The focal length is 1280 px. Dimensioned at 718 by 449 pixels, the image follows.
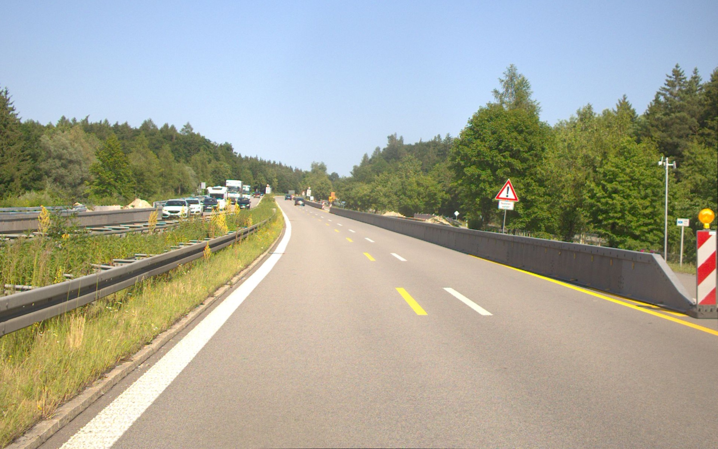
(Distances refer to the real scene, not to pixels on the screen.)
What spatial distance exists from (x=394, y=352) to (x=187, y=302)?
14.6 ft

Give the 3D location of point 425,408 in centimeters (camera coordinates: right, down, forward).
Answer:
(52, 142, 968)

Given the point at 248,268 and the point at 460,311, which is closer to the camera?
the point at 460,311

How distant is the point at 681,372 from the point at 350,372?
120 inches

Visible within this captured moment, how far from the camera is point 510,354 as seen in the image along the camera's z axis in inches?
520

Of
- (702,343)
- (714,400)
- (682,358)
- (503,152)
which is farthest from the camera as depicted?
(503,152)

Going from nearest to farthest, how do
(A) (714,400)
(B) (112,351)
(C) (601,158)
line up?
(A) (714,400)
(B) (112,351)
(C) (601,158)

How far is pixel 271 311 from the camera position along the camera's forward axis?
60.5 ft

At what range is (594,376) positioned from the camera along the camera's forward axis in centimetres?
1153

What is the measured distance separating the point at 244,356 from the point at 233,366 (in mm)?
894

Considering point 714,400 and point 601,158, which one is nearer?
point 714,400

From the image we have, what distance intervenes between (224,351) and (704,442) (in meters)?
6.30

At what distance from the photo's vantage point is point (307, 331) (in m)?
15.6

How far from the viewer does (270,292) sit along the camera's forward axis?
73.0 ft

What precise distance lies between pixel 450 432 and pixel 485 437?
1.01 ft

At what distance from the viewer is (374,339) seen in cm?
1470

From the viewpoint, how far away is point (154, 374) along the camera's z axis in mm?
11499

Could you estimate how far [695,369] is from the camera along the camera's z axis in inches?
473

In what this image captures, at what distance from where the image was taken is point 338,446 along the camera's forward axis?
8.18m

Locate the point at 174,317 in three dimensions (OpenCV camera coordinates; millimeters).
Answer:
(-2113, 1130, 14884)

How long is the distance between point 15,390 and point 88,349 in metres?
2.66

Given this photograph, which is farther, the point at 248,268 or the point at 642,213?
the point at 642,213

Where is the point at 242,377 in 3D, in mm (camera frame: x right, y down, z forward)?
(-1021, 1403, 11480)
